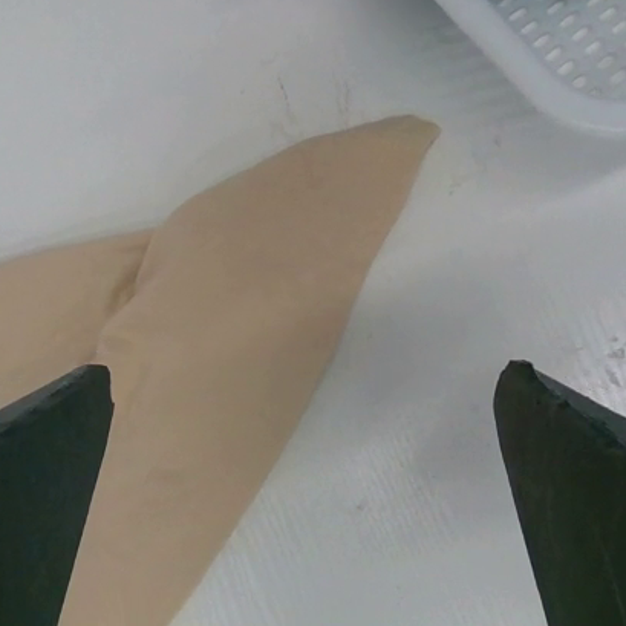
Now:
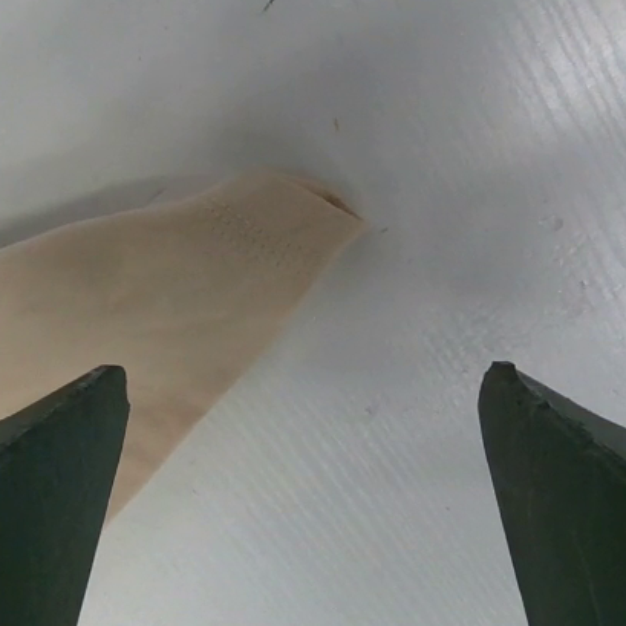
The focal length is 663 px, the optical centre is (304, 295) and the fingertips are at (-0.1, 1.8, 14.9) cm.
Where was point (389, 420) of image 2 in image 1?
[372, 514]
